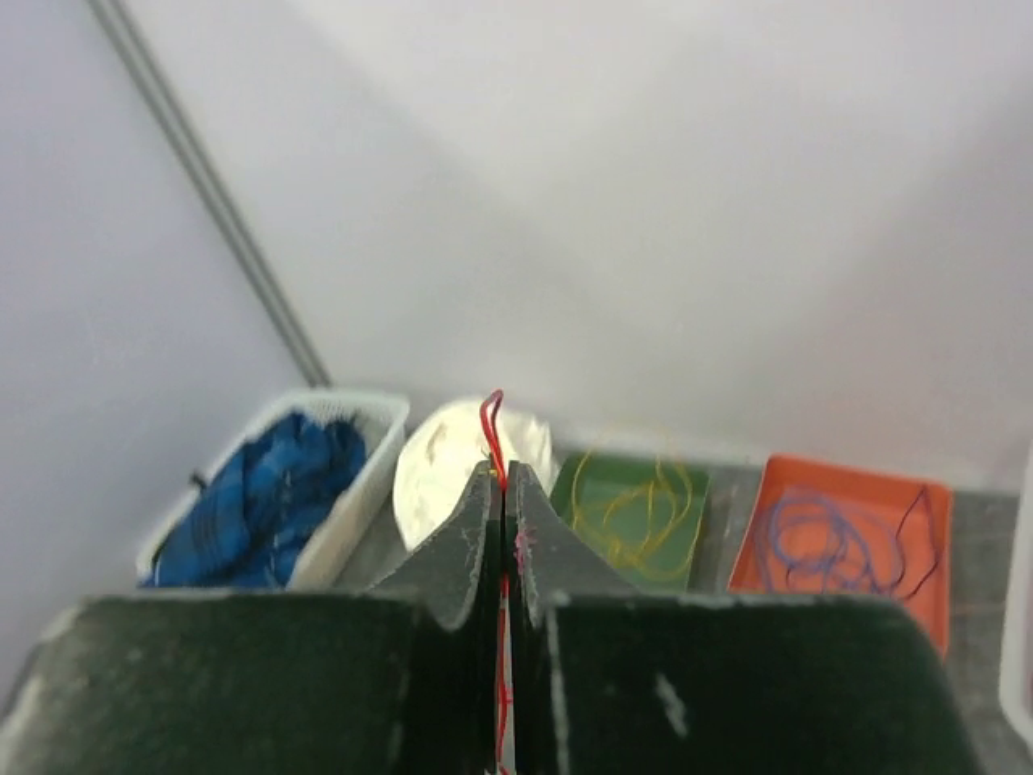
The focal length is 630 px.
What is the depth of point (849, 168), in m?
0.556
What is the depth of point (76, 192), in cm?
72.1
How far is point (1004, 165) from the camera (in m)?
0.510
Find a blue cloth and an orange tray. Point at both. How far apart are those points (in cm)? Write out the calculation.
Blue cloth: pixel (246, 532), depth: about 68.2 cm
Orange tray: pixel (874, 499), depth: about 70.9 cm
Offset across the image: about 69.9 cm
Depth offset = 70.9 - 68.2 = 2.7 cm
Distance = sqrt(offset across the image^2 + depth offset^2) = sqrt(69.9^2 + 2.7^2) = 70.0 cm
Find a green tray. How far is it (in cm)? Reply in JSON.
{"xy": [607, 483], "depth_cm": 82.5}
